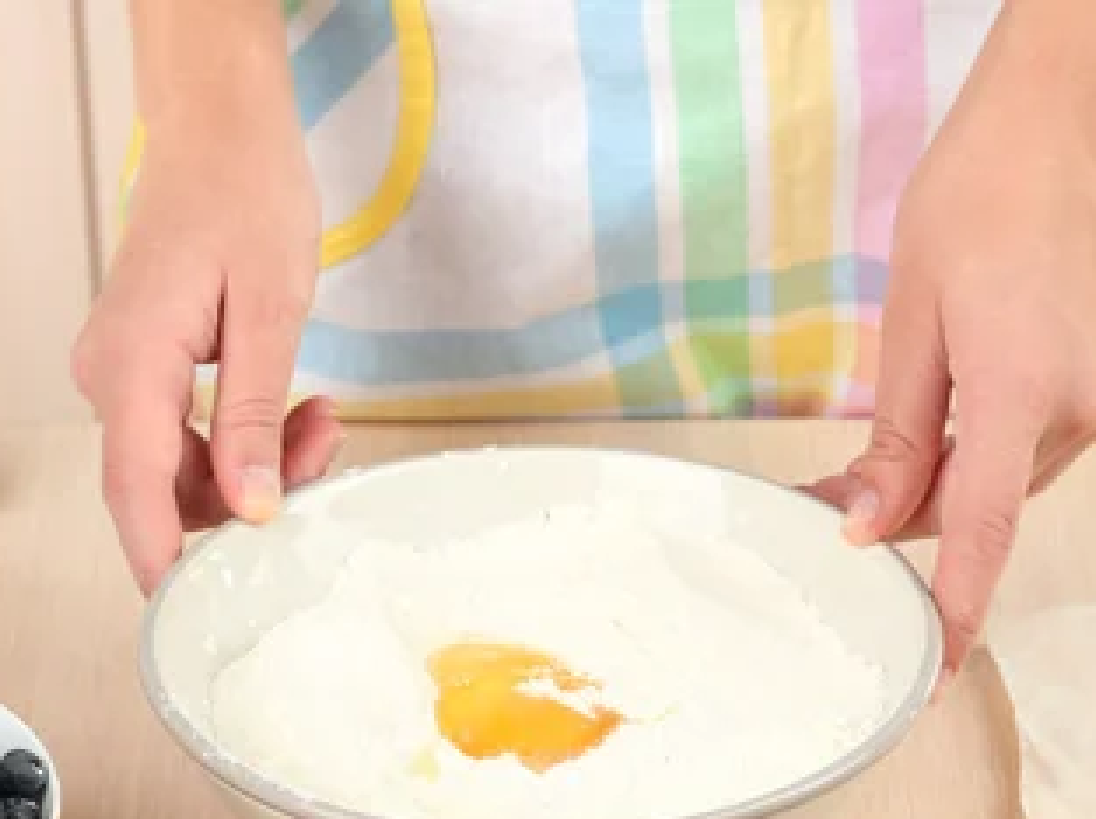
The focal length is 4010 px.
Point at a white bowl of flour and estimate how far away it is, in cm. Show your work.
Location: (540, 708)
Opposite edges: (155, 708), (926, 694)
Size in pixels = √((926 − 155)² + (708 − 694)²) = 771 px
Physical size ≈ 21.2 cm
Depth = focal length × physical size ÷ size in pixels = 4010 × 21.2 ÷ 771 = 110.3 cm
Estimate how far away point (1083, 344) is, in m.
1.12
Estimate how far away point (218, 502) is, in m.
1.18
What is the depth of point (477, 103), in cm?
140.1
